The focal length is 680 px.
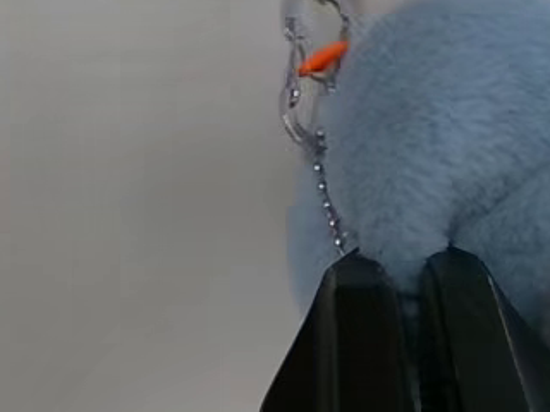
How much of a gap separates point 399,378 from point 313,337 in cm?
1.1

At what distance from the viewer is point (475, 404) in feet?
0.204

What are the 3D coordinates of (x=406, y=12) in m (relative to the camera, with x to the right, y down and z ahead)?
(0.020, -0.029, 0.099)

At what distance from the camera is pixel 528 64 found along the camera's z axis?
9.0 centimetres

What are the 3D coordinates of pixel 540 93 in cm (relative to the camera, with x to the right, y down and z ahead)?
(3.6, -1.5, 8.9)

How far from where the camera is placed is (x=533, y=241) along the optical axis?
3.44 inches

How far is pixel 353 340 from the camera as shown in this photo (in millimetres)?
71

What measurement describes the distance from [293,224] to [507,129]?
0.038 metres

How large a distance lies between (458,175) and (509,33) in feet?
0.076

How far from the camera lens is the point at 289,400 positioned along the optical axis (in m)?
0.068

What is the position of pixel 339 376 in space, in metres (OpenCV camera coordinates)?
(0.006, 0.017, 0.067)

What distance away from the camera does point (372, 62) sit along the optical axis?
97mm

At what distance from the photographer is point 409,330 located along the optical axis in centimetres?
8.0

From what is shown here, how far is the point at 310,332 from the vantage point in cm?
7.5

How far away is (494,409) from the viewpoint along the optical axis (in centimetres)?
6.2
